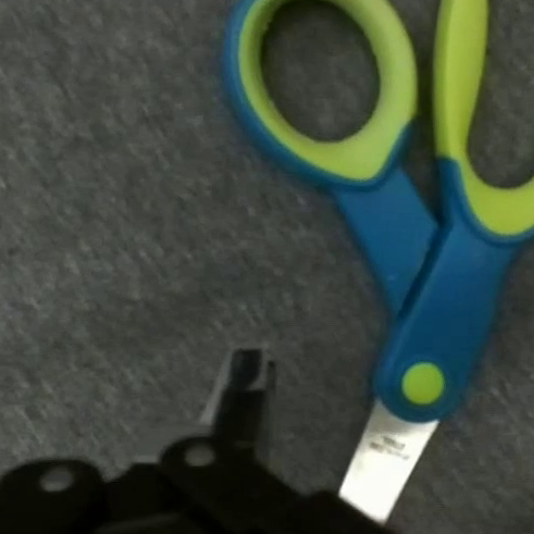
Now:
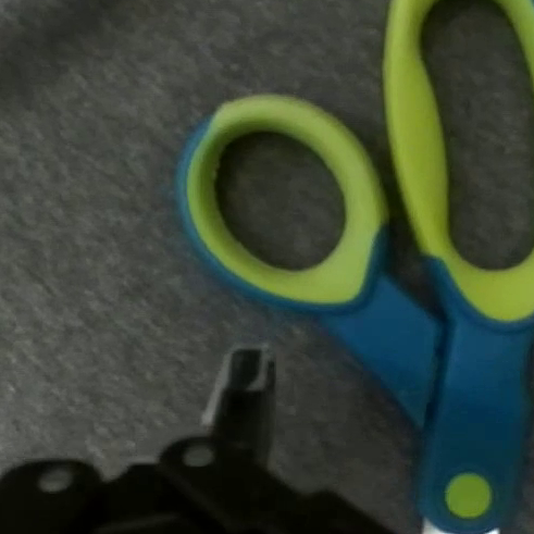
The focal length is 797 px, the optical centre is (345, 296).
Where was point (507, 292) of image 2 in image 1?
[500, 209]
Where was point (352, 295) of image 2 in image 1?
[367, 176]
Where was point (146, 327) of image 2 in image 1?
[156, 158]
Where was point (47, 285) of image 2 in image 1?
[65, 90]
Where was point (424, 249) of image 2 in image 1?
[441, 152]
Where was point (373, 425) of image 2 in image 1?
[349, 303]
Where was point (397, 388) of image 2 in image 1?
[385, 271]
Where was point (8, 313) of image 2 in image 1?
[17, 108]
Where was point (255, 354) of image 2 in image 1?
on the gripper
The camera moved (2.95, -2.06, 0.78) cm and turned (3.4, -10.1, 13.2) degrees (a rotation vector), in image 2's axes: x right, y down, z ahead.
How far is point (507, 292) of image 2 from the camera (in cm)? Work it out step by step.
Same point in image 1: (500, 209)
Lens distortion: small
Without the rotation = (500, 209) rotated by (-3.4, 10.1, -13.2) degrees = (630, 202)
Parallax in x = 630 - 507 = 123 px
Pixels from centre = 630 - 345 = 285 px
Depth = (focal length × move right - pixels from centre × move ahead) / parallax = (797 × 2.95 - 285 × 0.78) / 123 = (2351.15 - 222.3) / 123 = 2128.85 / 123 = 17.3 cm
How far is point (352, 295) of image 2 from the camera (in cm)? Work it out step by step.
Same point in image 1: (367, 176)
Lens distortion: small
Without the rotation = (367, 176) rotated by (-3.4, 10.1, -13.2) degrees = (485, 204)
Parallax in x = 485 - 352 = 133 px
Pixels from centre = 485 - 345 = 140 px
Depth = (focal length × move right - pixels from centre × move ahead) / parallax = (797 × 2.95 - 140 × 0.78) / 133 = (2351.15 - 109.2) / 133 = 2241.95 / 133 = 16.9 cm
